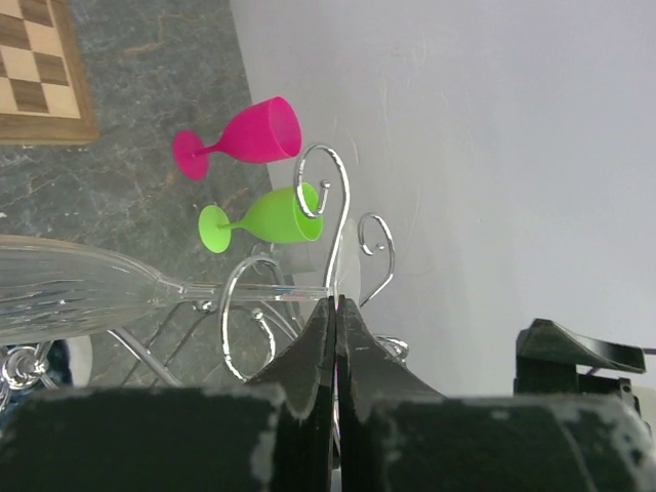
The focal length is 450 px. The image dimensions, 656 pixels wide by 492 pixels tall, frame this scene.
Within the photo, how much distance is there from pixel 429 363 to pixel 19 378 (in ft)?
2.309

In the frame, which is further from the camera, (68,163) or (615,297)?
(615,297)

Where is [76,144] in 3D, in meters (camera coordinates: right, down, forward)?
(-0.275, -0.111, 0.491)

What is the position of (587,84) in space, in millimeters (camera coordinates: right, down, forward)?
(407, -253, 678)

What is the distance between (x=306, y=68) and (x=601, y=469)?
2.903 ft

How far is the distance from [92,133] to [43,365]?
24.6 cm

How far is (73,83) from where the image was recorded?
47.6cm

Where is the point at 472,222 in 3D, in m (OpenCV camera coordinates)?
(0.261, -0.042, 0.796)

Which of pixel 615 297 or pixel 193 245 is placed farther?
pixel 615 297

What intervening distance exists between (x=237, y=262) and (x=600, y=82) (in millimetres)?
640

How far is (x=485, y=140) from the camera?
75.4 cm

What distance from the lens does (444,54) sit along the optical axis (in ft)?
2.442

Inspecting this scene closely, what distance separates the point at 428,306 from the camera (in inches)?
34.11

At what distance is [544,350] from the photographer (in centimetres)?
35.6

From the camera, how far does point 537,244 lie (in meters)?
0.763

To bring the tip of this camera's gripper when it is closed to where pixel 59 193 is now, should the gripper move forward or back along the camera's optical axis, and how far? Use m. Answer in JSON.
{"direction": "forward", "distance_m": 0.323}

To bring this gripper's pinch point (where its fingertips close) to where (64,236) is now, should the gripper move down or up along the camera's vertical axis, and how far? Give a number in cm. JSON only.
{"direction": "up", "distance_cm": 2.9}

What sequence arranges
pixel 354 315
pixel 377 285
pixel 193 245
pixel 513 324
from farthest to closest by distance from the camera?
pixel 377 285
pixel 513 324
pixel 193 245
pixel 354 315

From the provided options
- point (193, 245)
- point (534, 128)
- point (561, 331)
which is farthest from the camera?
point (534, 128)

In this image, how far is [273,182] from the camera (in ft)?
2.893

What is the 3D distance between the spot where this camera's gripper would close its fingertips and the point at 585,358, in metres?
0.298

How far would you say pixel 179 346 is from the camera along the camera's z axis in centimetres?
59.6

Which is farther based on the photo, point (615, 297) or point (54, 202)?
point (615, 297)

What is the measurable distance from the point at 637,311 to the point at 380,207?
0.478 meters

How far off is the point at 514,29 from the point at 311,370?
2.549ft

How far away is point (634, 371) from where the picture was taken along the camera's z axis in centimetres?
35.8

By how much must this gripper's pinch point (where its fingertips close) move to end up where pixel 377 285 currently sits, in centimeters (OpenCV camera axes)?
(9.7, 6.0, 74.0)
